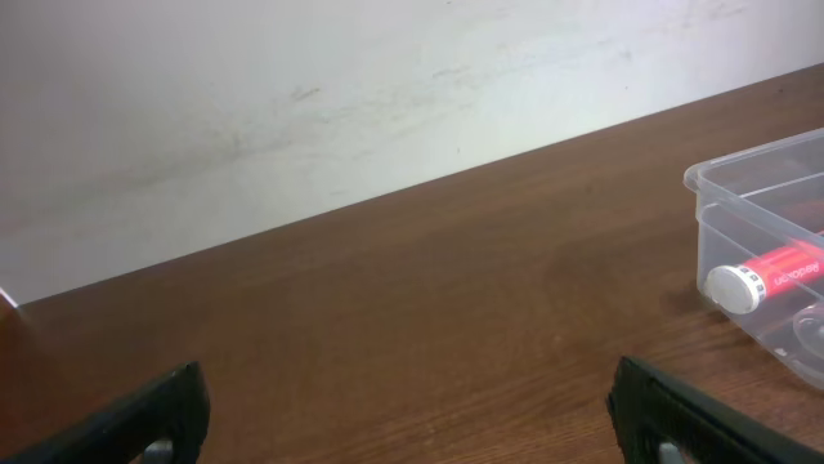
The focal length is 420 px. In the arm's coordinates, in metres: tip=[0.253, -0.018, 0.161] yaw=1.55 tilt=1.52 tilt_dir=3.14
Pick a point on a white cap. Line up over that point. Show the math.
White cap: pixel (734, 288)
Where the gripper would land: below the image
Gap right in the image ≈ 0.187 m
Gap up in the image ≈ 0.160 m
Image right, in the arm's axes = (cos(yaw), sin(yaw)) = (cos(1.55), sin(1.55)) = (0.021, 1.000)
Image up, in the arm's axes = (-sin(yaw), cos(yaw)) = (-1.000, 0.021)
Move = gap right × image right + gap up × image up = 0.187 × (0.021, 1.000) + 0.160 × (-1.000, 0.021) = (-0.156, 0.190) m
Goal = tip + move = (0.253, -0.018) + (-0.156, 0.190) = (0.097, 0.172) m
Distance to move = √((-0.156)² + 0.190²) = 0.246 m
Lined up before moving (within 0.02 m)? 0.246 ≥ 0.02, so no
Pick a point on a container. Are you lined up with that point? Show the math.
Container: pixel (760, 186)
Where the gripper would land: below the image
Gap right in the image ≈ 0.225 m
Gap up in the image ≈ 0.203 m
Image right, in the arm's axes = (cos(yaw), sin(yaw)) = (cos(1.55), sin(1.55)) = (0.021, 1.000)
Image up, in the arm's axes = (-sin(yaw), cos(yaw)) = (-1.000, 0.021)
Move = gap right × image right + gap up × image up = 0.225 × (0.021, 1.000) + 0.203 × (-1.000, 0.021) = (-0.198, 0.229) m
Goal = tip + move = (0.253, -0.018) + (-0.198, 0.229) = (0.055, 0.211) m
Distance to move = √((-0.198)² + 0.229²) = 0.303 m
Lined up (within 0.02 m)? 0.303 ≥ 0.02, so no
